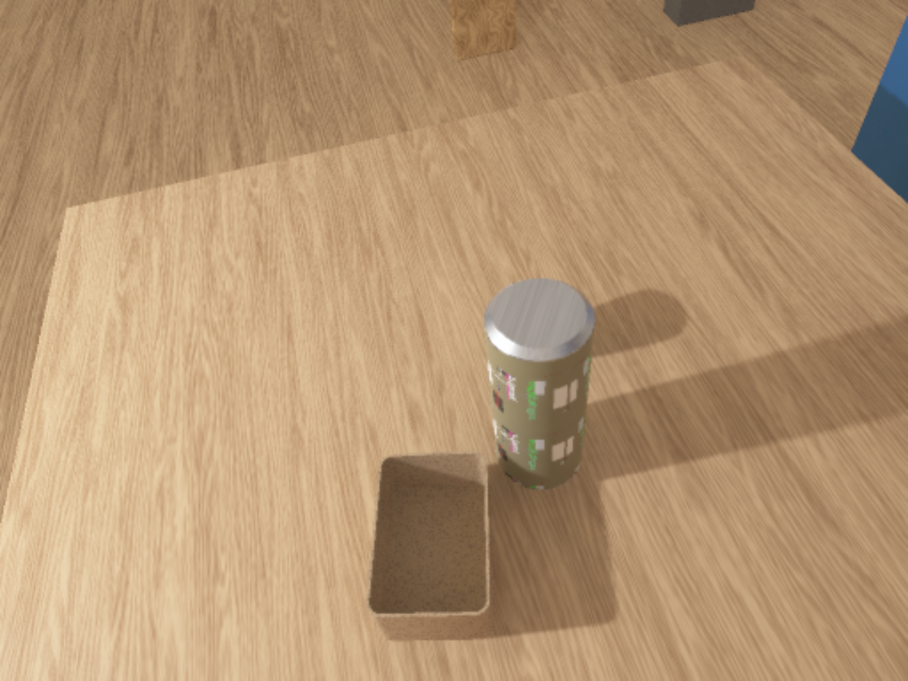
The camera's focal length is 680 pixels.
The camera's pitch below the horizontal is 50°.
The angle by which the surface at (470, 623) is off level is 89°.
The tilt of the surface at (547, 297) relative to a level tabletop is 0°.
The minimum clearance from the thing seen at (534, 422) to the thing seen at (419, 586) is 1.3cm.
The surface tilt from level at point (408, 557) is 0°.
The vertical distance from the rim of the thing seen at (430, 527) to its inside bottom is 3.8cm.
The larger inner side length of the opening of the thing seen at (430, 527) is 8.8cm.
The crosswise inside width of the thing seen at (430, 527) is 5.9cm.
